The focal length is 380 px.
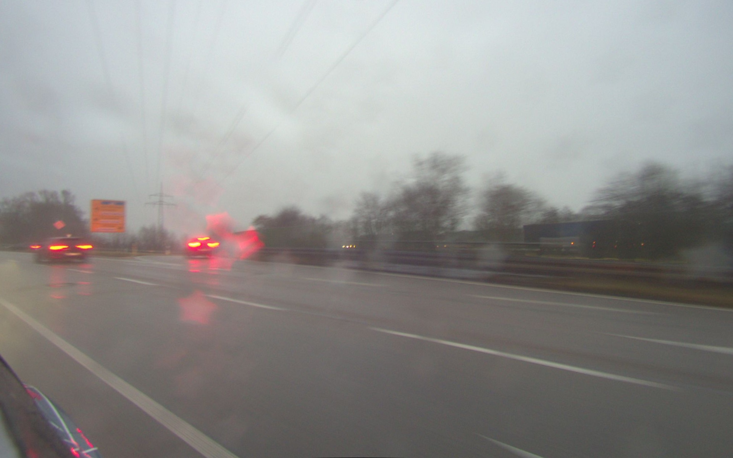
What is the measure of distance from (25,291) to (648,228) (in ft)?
97.2

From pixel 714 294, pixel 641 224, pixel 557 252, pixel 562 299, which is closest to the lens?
pixel 714 294

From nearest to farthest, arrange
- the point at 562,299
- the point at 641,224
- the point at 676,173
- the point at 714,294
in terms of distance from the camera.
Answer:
the point at 714,294 < the point at 562,299 < the point at 641,224 < the point at 676,173

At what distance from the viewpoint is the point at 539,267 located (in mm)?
10563

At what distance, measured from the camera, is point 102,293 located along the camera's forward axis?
9.75 metres

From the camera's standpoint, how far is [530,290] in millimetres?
9712

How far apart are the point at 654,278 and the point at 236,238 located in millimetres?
27010

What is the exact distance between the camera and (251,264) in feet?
83.1

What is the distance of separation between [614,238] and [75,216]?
41458 mm

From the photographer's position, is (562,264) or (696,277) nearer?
(696,277)

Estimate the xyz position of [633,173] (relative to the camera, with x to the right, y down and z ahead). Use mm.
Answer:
(26239, -5050, 36580)

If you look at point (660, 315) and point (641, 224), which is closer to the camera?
point (660, 315)

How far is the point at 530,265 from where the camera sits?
10.7 meters

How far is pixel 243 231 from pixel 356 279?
17577 millimetres

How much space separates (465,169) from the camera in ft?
106

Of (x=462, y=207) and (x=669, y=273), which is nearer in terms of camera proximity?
(x=669, y=273)

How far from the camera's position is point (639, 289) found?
8.57 meters

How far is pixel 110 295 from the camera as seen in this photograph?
946 cm

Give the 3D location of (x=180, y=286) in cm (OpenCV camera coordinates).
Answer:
(-524, 165, 1105)

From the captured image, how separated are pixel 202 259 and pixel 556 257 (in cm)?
2163

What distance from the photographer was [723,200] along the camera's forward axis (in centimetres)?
2912

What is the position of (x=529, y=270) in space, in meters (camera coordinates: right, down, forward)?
(5.15, 1.27, 11.63)

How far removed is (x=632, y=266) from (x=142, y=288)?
1255 cm
